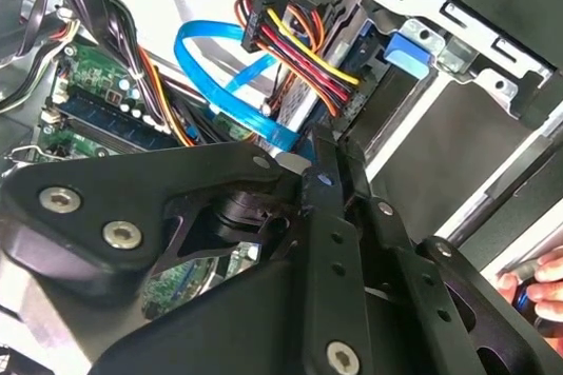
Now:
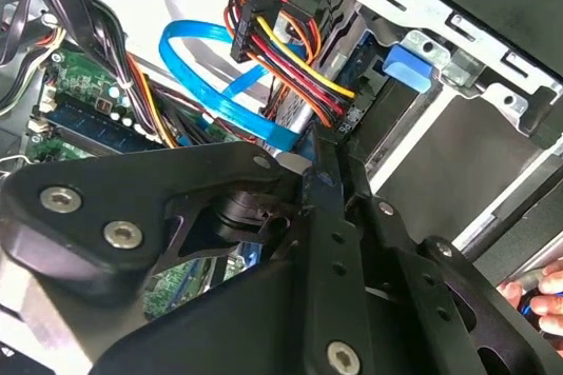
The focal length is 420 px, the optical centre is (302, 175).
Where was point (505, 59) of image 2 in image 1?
[495, 45]
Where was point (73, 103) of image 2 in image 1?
[84, 95]
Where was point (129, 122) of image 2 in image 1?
[138, 114]
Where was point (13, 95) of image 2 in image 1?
[26, 87]
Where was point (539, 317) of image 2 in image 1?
[535, 304]
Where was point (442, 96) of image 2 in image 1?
[437, 81]
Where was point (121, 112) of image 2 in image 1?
[131, 104]
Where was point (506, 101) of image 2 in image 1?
[497, 86]
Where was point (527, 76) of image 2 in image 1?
[516, 61]
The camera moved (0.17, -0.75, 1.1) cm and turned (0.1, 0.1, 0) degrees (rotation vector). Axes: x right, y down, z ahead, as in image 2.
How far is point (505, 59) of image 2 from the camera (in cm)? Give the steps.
Match in image 1: (495, 45)
Lens distortion: small
Without the rotation = (495, 45) rotated by (-0.1, -0.1, 0) degrees = (494, 46)
Disparity in y = 46 - 59 = -13 px
Pixels from centre = 46 - 175 = -129 px
Depth = (focal length × move down - pixels from centre × move ahead) / disparity = (420 × (-0.75) - (-129) × 1.1) / (-13) = (-315 - (-141.9)) / (-13) = -173.1 / (-13) = 13.3 cm
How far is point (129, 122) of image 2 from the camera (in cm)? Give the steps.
Match in image 1: (138, 114)
Lens distortion: small
Without the rotation = (138, 114) rotated by (-0.1, -0.1, 0) degrees = (137, 115)
Disparity in x = 137 - 129 = 8 px, too small to triangulate
Depth by eye ≈ 30.1 cm
